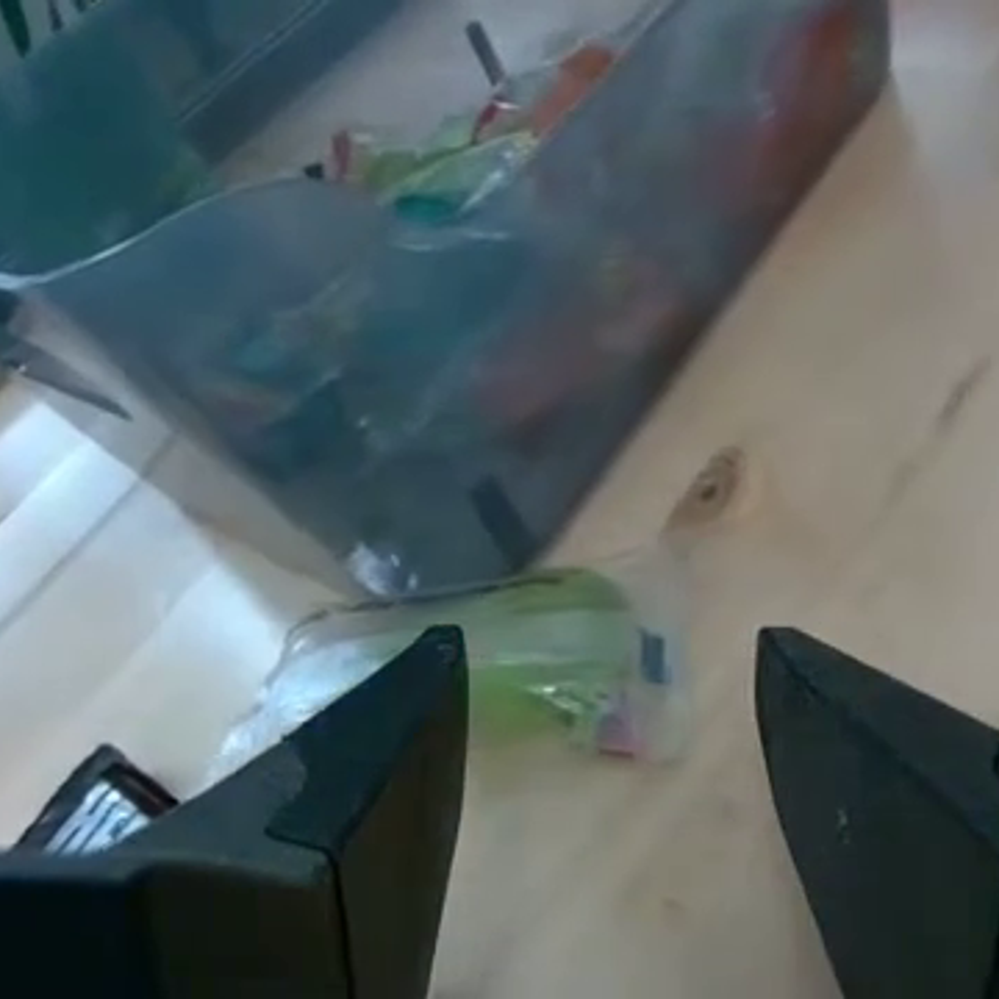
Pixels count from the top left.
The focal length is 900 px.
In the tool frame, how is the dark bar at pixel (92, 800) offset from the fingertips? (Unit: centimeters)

The gripper should go 8.3 centimeters to the left, 4.0 centimeters down and 2.5 centimeters forward.

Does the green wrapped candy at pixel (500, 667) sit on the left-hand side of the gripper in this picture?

yes

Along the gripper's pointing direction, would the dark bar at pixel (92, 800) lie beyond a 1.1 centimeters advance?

yes

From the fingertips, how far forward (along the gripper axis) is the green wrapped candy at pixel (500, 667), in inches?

That'd be 0.8 inches.

